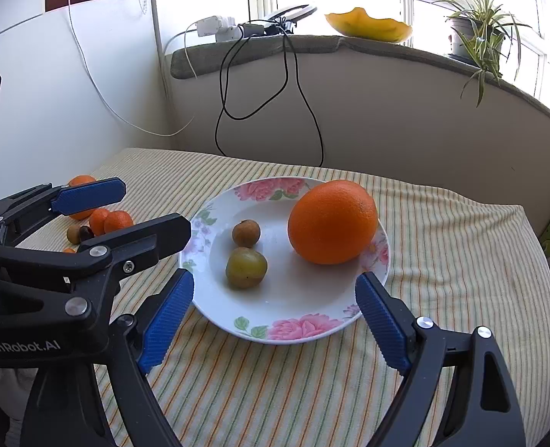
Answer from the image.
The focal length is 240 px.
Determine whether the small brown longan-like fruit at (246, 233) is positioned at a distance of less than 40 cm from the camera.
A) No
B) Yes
B
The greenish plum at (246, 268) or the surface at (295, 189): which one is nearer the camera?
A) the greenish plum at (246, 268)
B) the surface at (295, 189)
A
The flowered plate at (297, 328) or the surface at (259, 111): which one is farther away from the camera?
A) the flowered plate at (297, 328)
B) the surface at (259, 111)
B
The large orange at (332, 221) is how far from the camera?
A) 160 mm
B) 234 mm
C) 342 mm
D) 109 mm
A
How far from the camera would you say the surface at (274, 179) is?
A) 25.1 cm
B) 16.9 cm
A
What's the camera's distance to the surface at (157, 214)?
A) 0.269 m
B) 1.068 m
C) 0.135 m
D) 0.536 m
A
